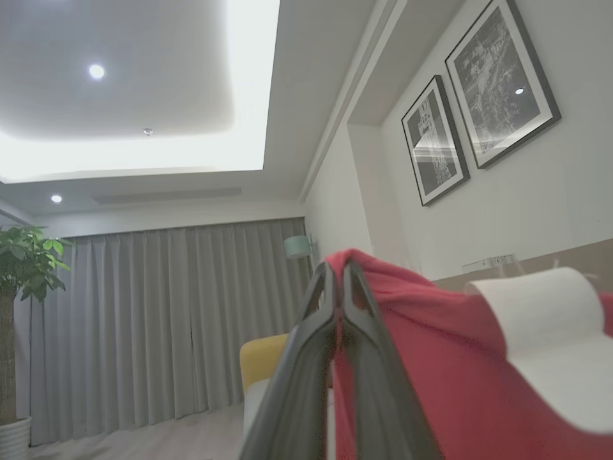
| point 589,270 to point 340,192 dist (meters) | 2.0 |
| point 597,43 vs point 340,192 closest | point 597,43 |
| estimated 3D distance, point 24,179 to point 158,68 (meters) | 1.8 |
